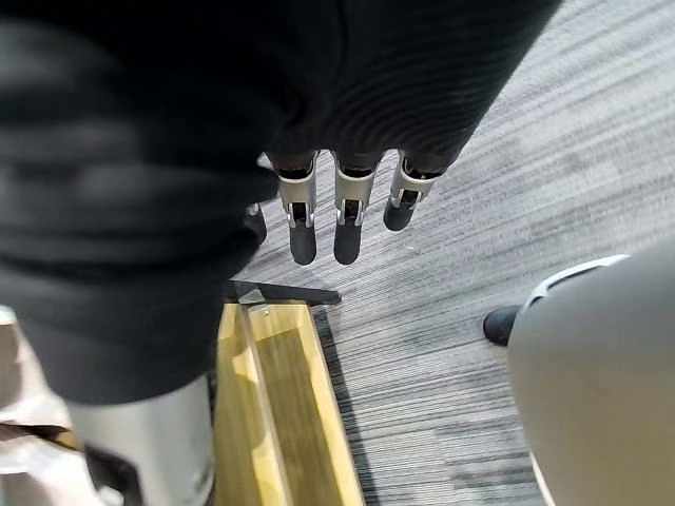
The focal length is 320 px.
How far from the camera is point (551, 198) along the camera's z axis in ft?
1.594

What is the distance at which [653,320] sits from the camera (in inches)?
4.83

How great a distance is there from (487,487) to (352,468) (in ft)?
0.705

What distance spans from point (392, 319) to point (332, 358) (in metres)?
0.150

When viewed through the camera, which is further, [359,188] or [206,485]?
[359,188]

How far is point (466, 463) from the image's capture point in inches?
20.34

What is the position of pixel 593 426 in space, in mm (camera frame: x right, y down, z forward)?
(118, 72, 140)

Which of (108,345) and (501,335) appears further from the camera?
(501,335)

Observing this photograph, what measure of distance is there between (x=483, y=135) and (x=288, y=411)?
57.8 cm

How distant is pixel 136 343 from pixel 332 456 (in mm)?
563

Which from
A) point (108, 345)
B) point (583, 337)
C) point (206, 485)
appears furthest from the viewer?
point (583, 337)

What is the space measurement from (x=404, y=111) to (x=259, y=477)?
1.436 ft

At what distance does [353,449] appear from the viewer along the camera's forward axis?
0.605 meters

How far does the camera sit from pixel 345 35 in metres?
0.046

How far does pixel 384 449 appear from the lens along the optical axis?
0.580 m

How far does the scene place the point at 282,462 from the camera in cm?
39.9

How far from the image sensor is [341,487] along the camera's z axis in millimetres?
513

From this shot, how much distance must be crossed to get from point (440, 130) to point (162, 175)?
6.2cm

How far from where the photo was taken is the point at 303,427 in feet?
1.771

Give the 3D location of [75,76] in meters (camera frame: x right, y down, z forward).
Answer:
(-0.029, -0.022, 0.036)

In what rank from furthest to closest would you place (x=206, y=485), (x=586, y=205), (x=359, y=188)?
(x=586, y=205), (x=359, y=188), (x=206, y=485)

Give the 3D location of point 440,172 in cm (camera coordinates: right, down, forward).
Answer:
(4.0, -3.4, 11.4)

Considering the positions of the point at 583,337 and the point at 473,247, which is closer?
the point at 583,337
